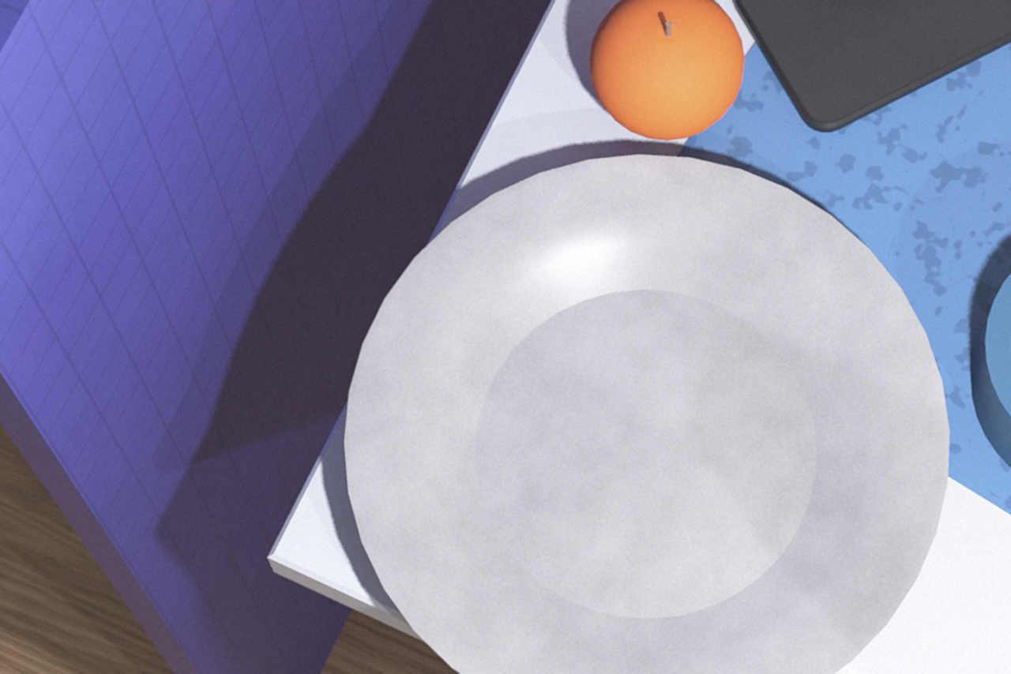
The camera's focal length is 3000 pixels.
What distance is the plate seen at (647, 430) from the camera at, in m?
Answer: approx. 1.177 m
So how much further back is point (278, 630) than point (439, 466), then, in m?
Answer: approx. 0.492 m
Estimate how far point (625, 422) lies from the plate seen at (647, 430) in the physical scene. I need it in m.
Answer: approx. 0.009 m
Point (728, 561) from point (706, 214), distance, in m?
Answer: approx. 0.139 m
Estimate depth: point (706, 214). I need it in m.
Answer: approx. 1.190 m
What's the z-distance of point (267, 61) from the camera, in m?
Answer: approx. 1.167 m
